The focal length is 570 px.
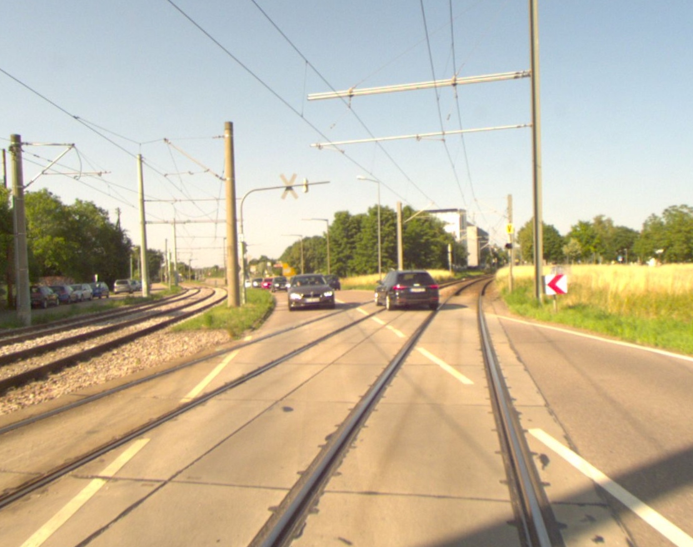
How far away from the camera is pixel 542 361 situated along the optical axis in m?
9.01

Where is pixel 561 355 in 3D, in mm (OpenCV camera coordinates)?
(3516, 1361, 9452)

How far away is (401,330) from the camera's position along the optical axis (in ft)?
46.7

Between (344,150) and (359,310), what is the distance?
584cm

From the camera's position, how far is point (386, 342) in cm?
1201

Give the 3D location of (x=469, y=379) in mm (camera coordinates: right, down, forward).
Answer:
(1697, 1476, 7948)

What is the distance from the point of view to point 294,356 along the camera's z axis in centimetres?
1095

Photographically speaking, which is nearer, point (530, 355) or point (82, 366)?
point (530, 355)

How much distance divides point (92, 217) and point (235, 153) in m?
60.8

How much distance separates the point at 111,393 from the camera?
26.0 feet

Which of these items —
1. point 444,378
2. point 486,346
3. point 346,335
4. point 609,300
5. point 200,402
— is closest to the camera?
point 200,402

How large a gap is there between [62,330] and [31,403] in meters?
13.7

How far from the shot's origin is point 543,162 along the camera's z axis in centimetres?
1792

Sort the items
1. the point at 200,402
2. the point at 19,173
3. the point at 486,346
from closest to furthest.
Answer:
the point at 200,402, the point at 486,346, the point at 19,173

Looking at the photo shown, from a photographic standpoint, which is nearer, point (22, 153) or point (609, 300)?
point (609, 300)

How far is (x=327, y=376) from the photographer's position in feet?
27.6

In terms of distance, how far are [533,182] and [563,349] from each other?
29.7 feet

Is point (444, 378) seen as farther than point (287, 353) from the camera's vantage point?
No

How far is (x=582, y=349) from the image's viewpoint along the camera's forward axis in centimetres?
992

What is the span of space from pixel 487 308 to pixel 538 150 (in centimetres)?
543

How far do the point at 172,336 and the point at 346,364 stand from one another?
7010 mm

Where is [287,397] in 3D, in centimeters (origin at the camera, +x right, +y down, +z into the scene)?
(-79, 163, 740)

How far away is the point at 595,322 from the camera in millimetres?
12491
